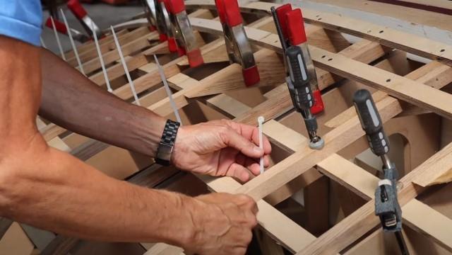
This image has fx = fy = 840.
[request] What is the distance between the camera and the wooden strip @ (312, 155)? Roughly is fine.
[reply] 1.3 metres
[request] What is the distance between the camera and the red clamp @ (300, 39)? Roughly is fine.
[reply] 1.4 metres
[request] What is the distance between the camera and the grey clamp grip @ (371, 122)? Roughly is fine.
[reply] 1.2 metres
